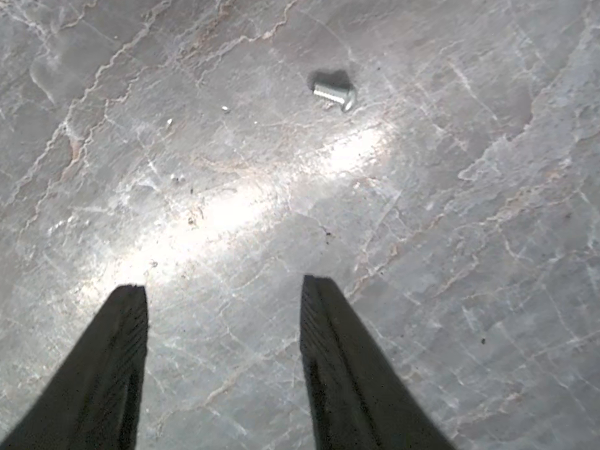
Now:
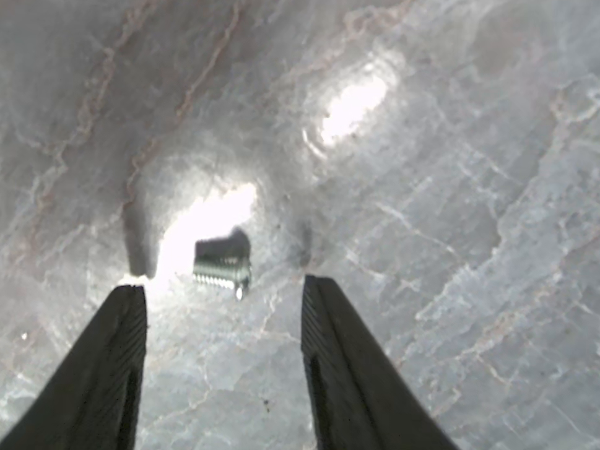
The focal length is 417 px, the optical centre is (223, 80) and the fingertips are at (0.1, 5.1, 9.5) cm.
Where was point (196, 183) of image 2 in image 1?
[332, 19]
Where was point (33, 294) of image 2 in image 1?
[188, 88]
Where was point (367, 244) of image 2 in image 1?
[437, 99]
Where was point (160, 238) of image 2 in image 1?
[294, 60]
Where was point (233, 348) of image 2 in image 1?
[319, 171]
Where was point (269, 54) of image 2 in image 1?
out of view
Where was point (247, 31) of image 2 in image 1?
out of view
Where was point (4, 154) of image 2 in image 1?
out of view
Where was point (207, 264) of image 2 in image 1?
[324, 86]
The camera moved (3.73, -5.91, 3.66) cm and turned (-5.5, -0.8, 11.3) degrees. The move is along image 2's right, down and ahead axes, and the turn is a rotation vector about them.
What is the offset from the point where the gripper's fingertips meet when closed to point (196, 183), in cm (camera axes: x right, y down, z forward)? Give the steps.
In image 1: (332, 19)
Lens distortion: small
Without the rotation = (332, 19) rotated by (5.5, 0.8, -11.3) degrees = (322, -44)
Shift in y = -44 - 183 = -227 px
Pixels from centre = -44 - 80 = -124 px
Depth = (focal length · move down - pixels from centre · move ahead) / shift = (417 · (-5.91) - (-124) · 3.66) / (-227) = (-2464.47 - (-453.84)) / (-227) = -2010.63 / (-227) = 8.9 cm
Right of the camera ≈ -0.6 cm
Down from the camera ≈ 2.0 cm
From the fingertips = (right, down, depth) - fingertips = (-0.6, 2.0, 8.9) - (0.1, 5.1, 9.5) = (-0.7, -3.1, -0.6) cm
Between the fingers? no
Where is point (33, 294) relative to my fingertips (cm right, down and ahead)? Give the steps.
In image 1: (188, 88)
Lens distortion: small
Without the rotation = (188, 88) rotated by (5.5, 0.8, -11.3) degrees = (192, 54)
Shift in y = 54 - 294 = -240 px
Pixels from centre = 54 - 80 = -26 px
Depth = (focal length · move down - pixels from centre · move ahead) / shift = (417 · (-5.91) - (-26) · 3.66) / (-240) = (-2464.47 - (-95.16)) / (-240) = -2369.31 / (-240) = 9.9 cm
Right of the camera ≈ -4.5 cm
Down from the camera ≈ 4.7 cm
From the fingertips = (right, down, depth) - fingertips = (-4.5, 4.7, 9.9) - (0.1, 5.1, 9.5) = (-4.6, -0.4, 0.4) cm
Between the fingers? maybe
